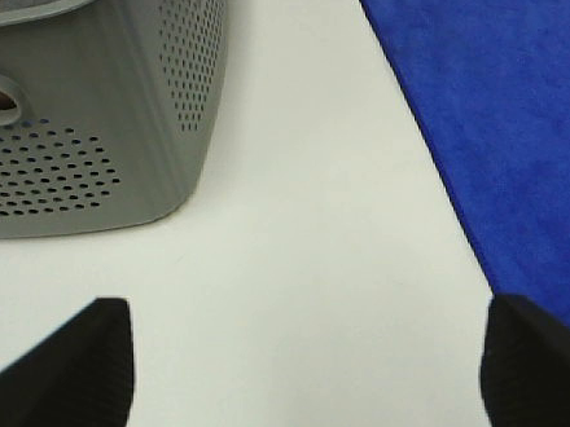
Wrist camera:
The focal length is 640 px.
Query: Roughly how much farther back than the point at (226, 362) is the point at (420, 89)?
Result: 12.0 cm, approximately.
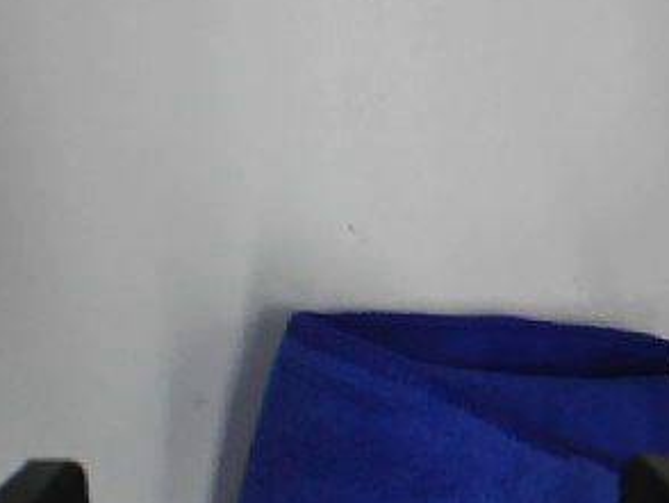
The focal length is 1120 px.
Query: Roughly how much farther back than the point at (269, 449) is the point at (312, 19)?
Result: 4.6 cm, approximately.
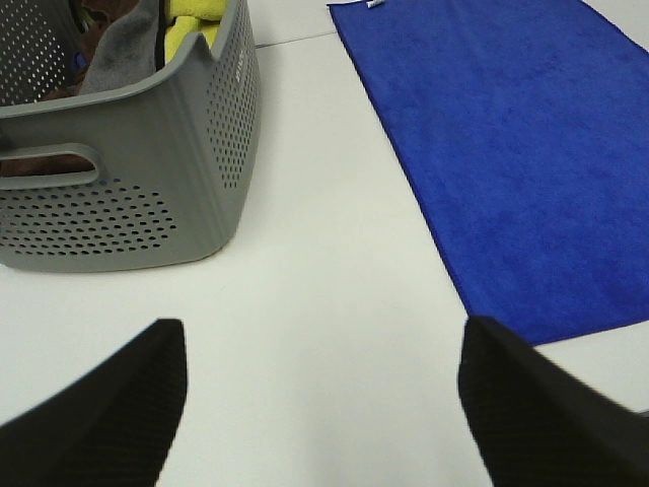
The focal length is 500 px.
Query: Roughly how much farther back than the point at (67, 407) is the point at (226, 276)?
Result: 37.3 cm, approximately.
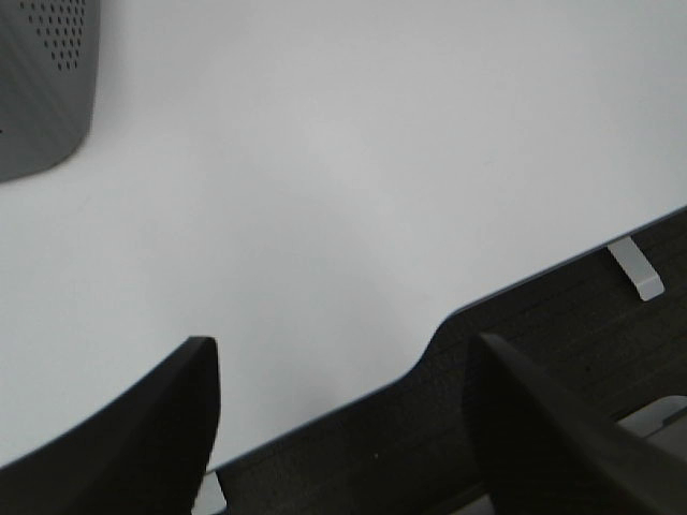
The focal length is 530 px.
Query: Roughly how much farther back than the point at (491, 287) is the point at (683, 23)?
Result: 10.1 cm, approximately.
